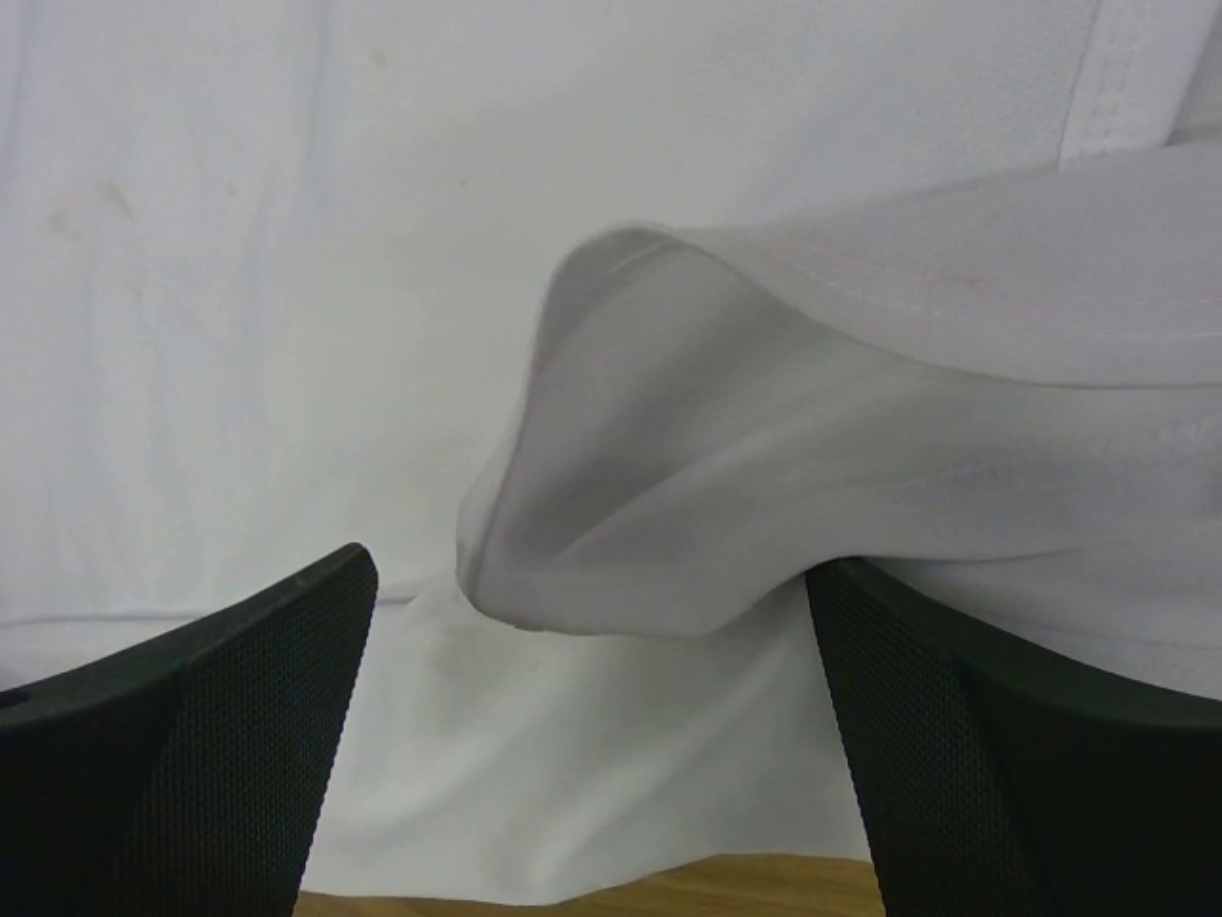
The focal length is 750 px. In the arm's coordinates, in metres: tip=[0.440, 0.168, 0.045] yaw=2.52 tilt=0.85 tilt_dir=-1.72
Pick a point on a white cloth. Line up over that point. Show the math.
White cloth: pixel (291, 218)
Where the gripper would land: (634, 537)
Gap right in the picture ≈ -0.104 m
Gap up in the picture ≈ 0.078 m
Picture right, in the arm's axes = (cos(yaw), sin(yaw)) = (cos(2.52), sin(2.52)) = (-0.813, 0.582)
Picture up, in the arm's axes = (-sin(yaw), cos(yaw)) = (-0.582, -0.813)
Move = gap right * picture right + gap up * picture up = -0.104 * (-0.813, 0.582) + 0.078 * (-0.582, -0.813) = (0.039, -0.124) m
Target = tip + move = (0.440, 0.168) + (0.039, -0.124) = (0.479, 0.044) m
Distance to move = sqrt(0.039^2 + (-0.124)^2) = 0.130 m
Lined up before moving (within 0.02 m)? 0.130 >= 0.02, so no
